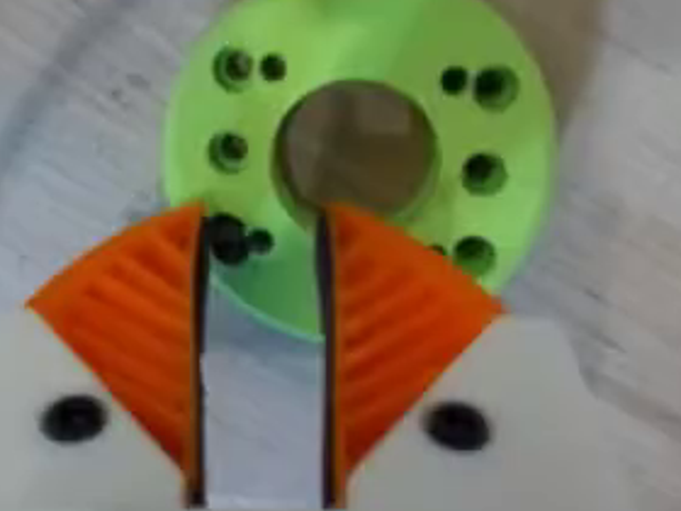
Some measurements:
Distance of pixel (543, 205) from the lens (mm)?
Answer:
203 mm
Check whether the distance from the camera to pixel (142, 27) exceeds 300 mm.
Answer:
no
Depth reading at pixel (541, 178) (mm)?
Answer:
202 mm
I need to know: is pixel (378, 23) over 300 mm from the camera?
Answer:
no
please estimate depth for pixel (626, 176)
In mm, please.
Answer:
223 mm
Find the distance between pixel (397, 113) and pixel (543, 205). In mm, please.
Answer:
41 mm
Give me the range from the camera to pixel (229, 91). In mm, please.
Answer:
196 mm
